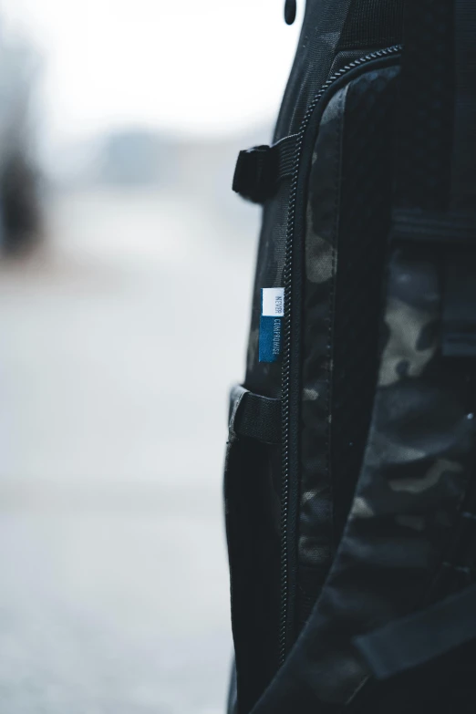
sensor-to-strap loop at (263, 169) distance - 853 mm
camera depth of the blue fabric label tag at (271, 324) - 830 mm
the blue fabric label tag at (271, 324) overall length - 46 mm
